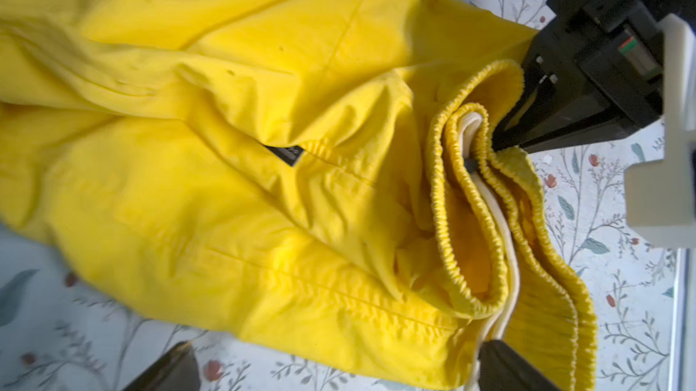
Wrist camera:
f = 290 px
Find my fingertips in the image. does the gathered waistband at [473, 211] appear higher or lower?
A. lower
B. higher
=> B. higher
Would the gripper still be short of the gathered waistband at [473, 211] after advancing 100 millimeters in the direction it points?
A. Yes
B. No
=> B. No
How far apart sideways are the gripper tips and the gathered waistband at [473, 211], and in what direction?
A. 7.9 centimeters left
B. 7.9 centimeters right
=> B. 7.9 centimeters right
